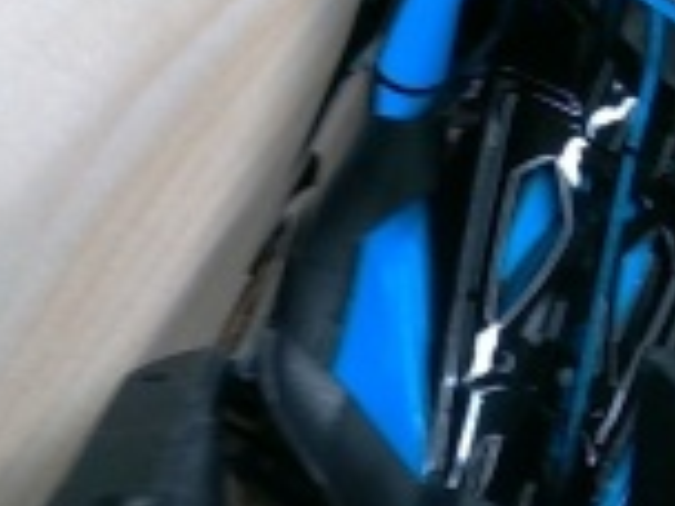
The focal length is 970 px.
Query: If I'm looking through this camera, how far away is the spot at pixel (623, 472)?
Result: 91 mm.
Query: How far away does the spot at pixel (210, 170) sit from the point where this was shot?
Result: 142 mm.
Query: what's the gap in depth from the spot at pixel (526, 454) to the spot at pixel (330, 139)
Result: 28 mm.
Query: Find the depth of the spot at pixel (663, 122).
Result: 126 mm.
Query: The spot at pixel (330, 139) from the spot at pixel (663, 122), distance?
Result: 44 mm.
